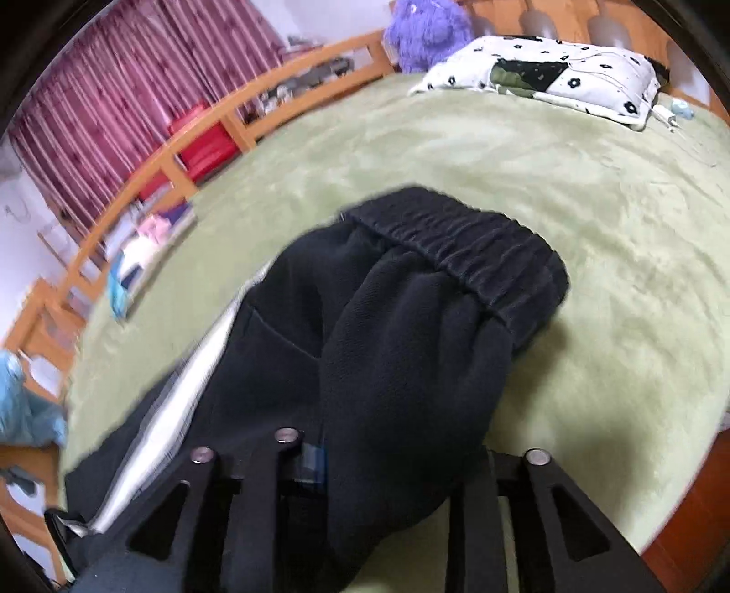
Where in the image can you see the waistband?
(461, 256)

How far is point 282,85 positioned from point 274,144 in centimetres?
113.5

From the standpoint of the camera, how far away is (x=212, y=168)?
4.549 feet

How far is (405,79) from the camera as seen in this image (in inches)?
30.11

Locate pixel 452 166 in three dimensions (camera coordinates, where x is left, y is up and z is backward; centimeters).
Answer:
(-9.5, 16.6, -28.5)

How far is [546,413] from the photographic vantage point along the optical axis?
119 mm

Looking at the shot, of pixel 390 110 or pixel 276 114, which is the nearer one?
pixel 390 110

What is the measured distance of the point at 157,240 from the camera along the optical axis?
53.6cm

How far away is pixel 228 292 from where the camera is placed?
31.8 centimetres

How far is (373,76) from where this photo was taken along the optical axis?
857 millimetres

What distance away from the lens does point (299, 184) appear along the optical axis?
0.43m

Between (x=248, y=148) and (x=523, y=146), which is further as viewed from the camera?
(x=248, y=148)

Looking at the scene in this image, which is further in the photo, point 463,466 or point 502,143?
point 502,143

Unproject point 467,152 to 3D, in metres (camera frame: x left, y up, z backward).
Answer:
(-0.121, 0.197, -0.296)

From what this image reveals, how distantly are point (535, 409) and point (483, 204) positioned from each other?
0.592ft

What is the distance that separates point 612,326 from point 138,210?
2387mm

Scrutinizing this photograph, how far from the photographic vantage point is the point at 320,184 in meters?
0.39

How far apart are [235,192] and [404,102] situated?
48.8 centimetres
